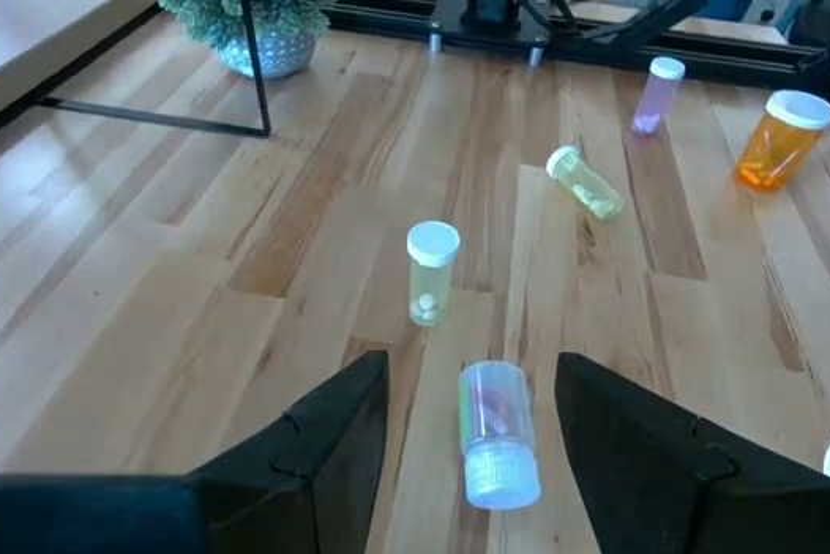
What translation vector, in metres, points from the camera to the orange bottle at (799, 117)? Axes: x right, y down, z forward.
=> (0.265, -0.125, 0.369)
